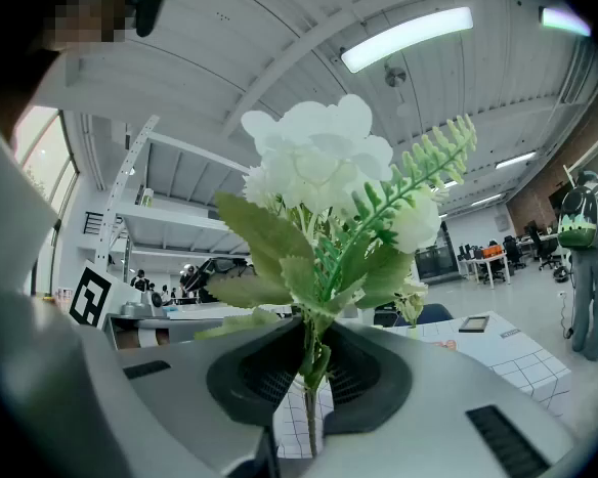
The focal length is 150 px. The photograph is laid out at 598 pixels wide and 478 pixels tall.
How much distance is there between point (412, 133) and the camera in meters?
1.707

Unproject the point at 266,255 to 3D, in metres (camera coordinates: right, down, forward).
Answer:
(-0.022, 0.011, 0.103)

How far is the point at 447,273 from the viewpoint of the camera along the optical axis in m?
3.818

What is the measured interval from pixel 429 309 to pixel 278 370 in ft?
3.690

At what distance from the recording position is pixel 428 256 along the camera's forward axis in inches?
171.23

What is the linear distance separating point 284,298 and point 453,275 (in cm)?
642.1

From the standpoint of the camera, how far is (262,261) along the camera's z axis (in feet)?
0.339

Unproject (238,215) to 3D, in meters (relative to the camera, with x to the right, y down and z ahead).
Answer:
(-0.041, -0.016, 0.100)

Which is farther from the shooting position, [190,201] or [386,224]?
[190,201]

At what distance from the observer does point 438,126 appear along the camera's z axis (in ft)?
4.842

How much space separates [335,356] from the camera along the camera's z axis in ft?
0.274

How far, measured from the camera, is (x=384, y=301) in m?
0.099

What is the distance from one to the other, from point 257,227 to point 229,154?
2326 millimetres

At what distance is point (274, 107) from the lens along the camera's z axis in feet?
4.779

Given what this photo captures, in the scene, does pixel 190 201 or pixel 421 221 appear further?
pixel 190 201

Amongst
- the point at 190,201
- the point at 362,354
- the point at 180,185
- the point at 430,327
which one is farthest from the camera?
the point at 190,201

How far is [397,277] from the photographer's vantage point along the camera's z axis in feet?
0.318

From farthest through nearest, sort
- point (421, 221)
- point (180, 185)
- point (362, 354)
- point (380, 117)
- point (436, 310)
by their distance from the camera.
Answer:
point (380, 117)
point (180, 185)
point (436, 310)
point (421, 221)
point (362, 354)

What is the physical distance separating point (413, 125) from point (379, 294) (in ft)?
8.873

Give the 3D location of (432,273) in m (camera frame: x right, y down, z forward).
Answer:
(4.573, 1.195, 4.143)

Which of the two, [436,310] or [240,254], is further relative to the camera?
[240,254]

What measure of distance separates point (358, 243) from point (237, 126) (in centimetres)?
210.8

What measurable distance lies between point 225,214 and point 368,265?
102mm
